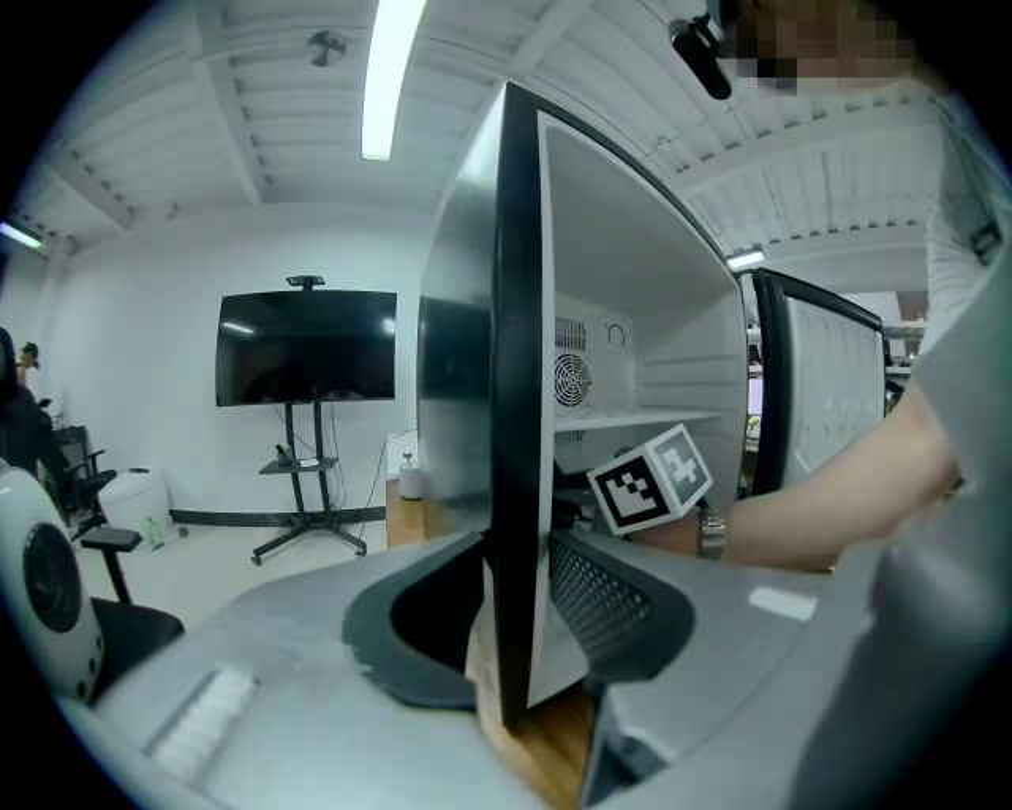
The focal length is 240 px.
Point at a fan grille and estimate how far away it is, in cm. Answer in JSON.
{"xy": [571, 369], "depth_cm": 35.9}
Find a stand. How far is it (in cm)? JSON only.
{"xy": [318, 465], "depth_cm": 122.5}
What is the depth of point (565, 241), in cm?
22.2
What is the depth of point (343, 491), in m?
1.592
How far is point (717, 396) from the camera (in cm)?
30.7
